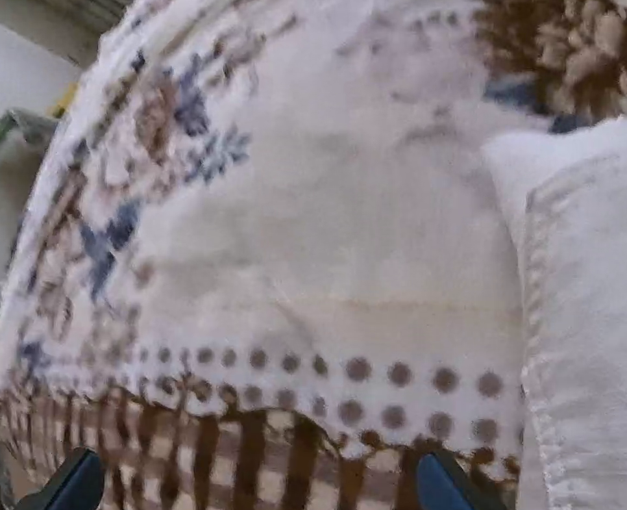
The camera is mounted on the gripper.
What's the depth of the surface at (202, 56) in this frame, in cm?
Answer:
44.0 cm
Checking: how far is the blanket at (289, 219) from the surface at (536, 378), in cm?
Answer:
17.2 cm
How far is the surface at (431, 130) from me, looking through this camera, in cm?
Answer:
23.5 cm
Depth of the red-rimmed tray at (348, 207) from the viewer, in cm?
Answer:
not in frame
